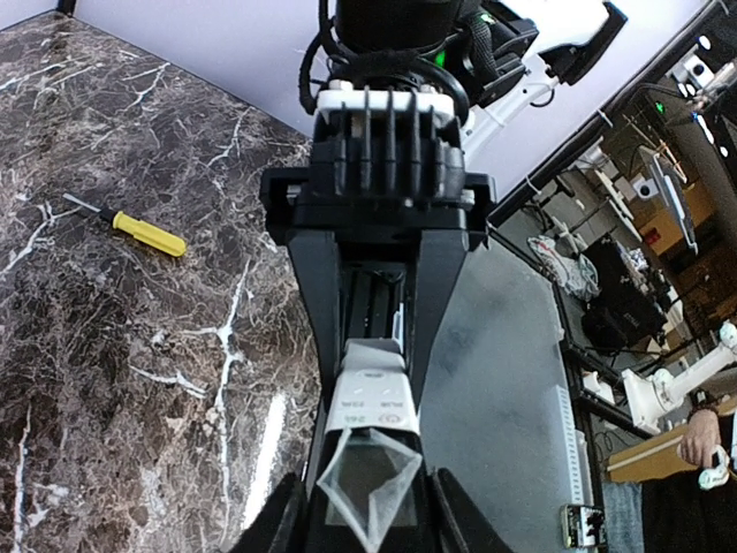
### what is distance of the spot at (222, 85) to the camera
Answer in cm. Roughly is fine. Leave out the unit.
64

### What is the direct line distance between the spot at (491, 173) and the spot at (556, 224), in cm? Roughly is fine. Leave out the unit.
362

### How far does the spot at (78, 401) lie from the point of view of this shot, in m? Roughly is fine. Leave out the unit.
0.25

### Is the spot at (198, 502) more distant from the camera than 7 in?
yep

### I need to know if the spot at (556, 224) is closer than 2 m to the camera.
nope

